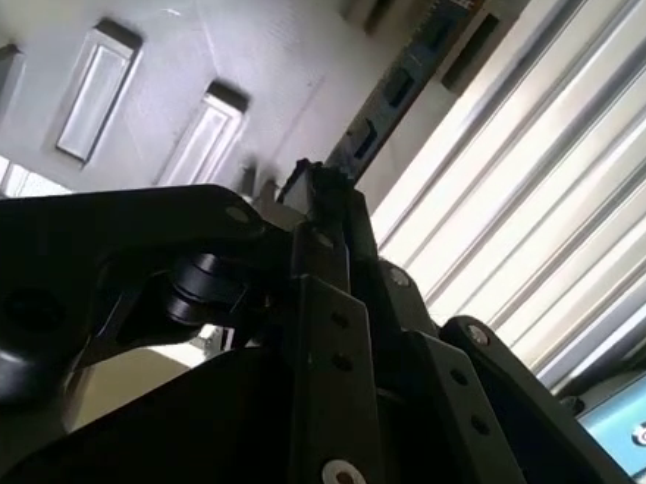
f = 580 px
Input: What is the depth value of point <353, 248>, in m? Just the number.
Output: 0.129
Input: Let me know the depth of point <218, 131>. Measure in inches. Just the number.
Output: 9.1
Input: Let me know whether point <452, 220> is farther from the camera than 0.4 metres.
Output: Nope
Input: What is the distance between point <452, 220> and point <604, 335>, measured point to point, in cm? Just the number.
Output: 11.2
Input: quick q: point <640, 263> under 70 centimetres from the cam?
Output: Yep
